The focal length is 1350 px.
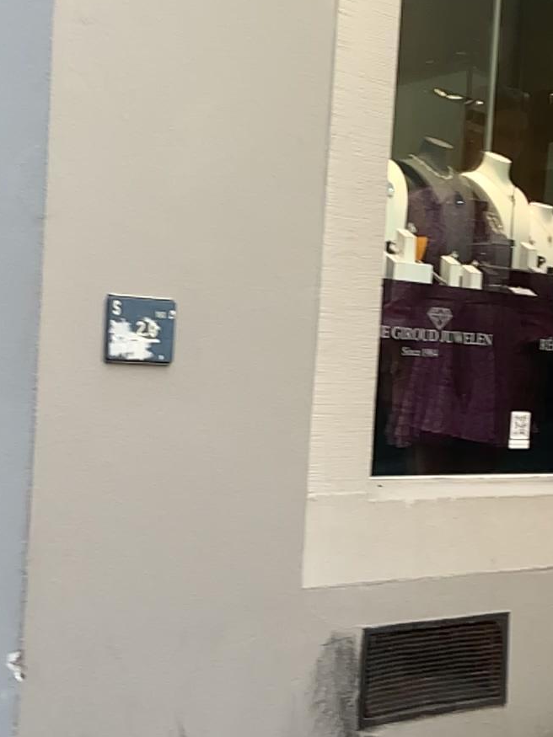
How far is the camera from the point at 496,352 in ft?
11.6

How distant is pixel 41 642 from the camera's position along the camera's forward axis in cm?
235

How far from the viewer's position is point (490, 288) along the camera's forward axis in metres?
3.63

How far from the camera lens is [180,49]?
2473 millimetres

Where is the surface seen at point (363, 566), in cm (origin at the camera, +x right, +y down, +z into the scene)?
(18, 42, 282)

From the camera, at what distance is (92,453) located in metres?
2.39

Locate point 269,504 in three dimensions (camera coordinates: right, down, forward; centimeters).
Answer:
(-1, 27, 265)

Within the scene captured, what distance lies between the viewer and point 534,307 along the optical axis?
3.63 meters

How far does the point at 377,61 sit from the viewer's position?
9.05 ft

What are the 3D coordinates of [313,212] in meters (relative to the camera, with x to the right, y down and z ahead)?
(0.07, -0.31, 2.69)

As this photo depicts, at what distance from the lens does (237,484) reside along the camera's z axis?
2599 millimetres

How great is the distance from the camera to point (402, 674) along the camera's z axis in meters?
2.92
